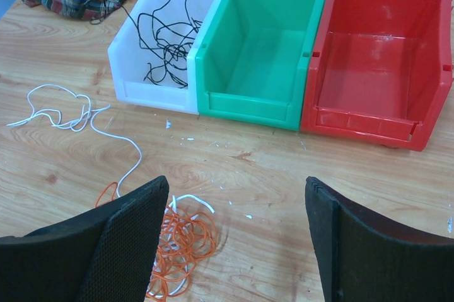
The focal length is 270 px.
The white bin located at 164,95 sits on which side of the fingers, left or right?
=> Left
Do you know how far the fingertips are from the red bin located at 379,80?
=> 26.3 cm
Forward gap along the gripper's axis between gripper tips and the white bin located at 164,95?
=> 18.2 cm
